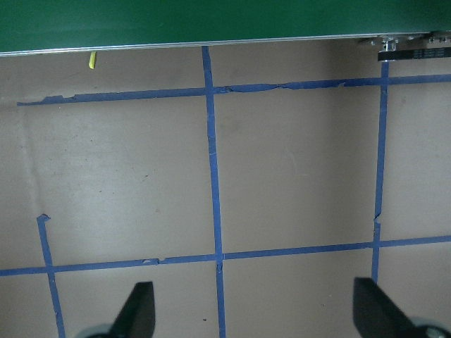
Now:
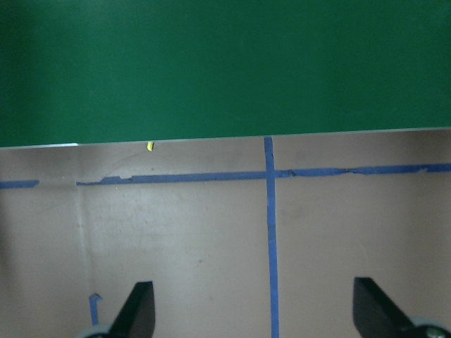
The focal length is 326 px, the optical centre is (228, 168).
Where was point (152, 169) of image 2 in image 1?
[95, 87]
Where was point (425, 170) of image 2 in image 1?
[344, 84]
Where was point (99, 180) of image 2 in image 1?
[41, 100]
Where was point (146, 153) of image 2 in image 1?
[88, 72]
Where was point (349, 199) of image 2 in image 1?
[279, 112]
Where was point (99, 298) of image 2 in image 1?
[47, 218]
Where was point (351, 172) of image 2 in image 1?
[281, 87]
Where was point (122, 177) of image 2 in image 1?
[64, 96]
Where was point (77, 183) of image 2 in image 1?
[18, 103]
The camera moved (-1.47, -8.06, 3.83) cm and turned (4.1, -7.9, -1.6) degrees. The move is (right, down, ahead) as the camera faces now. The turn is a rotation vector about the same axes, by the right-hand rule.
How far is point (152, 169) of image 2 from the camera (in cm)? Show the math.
Match in image 1: (95, 87)
Lens distortion: small
Corrected for the turn = (95, 87) rotated by (-4.1, 7.9, 1.6) degrees = (148, 112)
Shift in y = 112 - 169 = -57 px
Pixels from centre = 112 - 168 = -56 px
Depth = (focal length × move down - pixels from centre × move ahead) / shift = (326 × (-8.06) - (-56) × 3.83) / (-57) = (-2627.56 - (-214.48)) / (-57) = -2413.08 / (-57) = 42.3 cm
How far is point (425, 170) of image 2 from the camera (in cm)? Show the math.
Match in image 1: (344, 84)
Lens distortion: small
Corrected for the turn = (344, 84) rotated by (-4.1, 7.9, 1.6) degrees = (397, 108)
Shift in y = 108 - 170 = -62 px
Pixels from centre = 108 - 168 = -60 px
Depth = (focal length × move down - pixels from centre × move ahead) / shift = (326 × (-8.06) - (-60) × 3.83) / (-62) = (-2627.56 - (-229.8)) / (-62) = -2397.76 / (-62) = 38.7 cm
